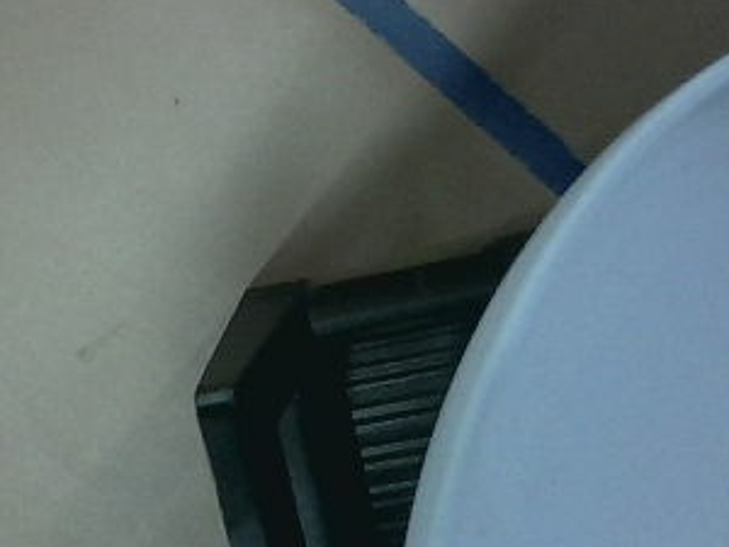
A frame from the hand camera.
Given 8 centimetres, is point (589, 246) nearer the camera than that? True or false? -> False.
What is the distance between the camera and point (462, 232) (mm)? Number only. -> 254
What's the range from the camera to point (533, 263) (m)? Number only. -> 0.149
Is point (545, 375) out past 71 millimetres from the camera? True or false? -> True.
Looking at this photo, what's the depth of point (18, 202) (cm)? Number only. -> 25.5
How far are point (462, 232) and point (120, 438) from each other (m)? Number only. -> 0.095
